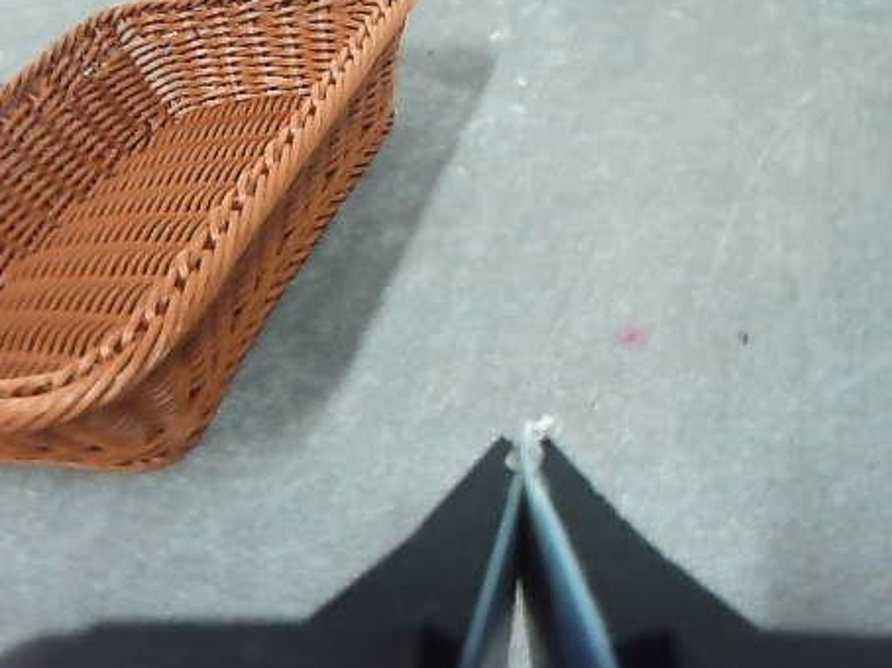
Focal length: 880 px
[request] Is the basket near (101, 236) on the gripper's right or left side? Reply in plain English.
[reply] To grasp the basket, the jaws have to slide left.
[request] Is the basket still farther away than 0.67 meters along the line the tool tip is pointing? True or false?
[reply] False
